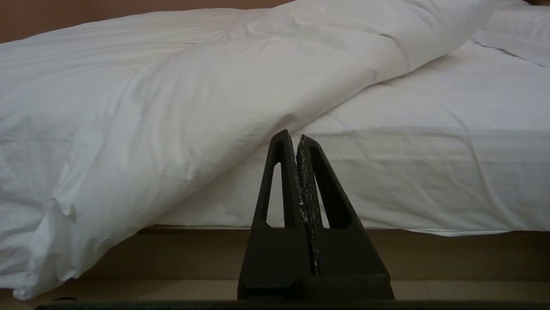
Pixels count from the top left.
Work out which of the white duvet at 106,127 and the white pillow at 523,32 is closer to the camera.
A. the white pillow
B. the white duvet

B

